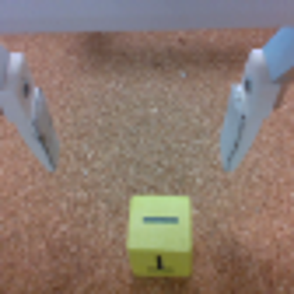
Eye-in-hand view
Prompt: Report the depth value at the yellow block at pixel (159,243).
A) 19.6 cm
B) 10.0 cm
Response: A) 19.6 cm

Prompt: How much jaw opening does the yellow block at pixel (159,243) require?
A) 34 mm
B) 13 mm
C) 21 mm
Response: A) 34 mm

